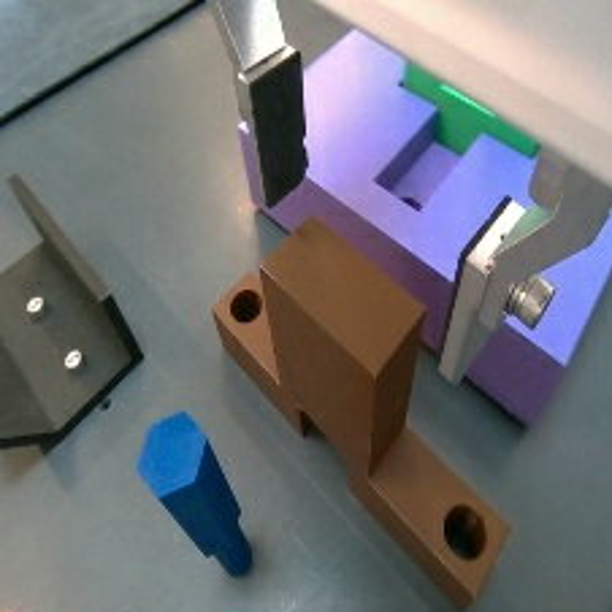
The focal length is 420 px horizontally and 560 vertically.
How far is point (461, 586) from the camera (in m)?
0.182
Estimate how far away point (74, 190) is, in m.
0.341
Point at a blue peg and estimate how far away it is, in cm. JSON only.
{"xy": [196, 488], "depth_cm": 13.3}
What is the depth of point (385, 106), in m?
0.290
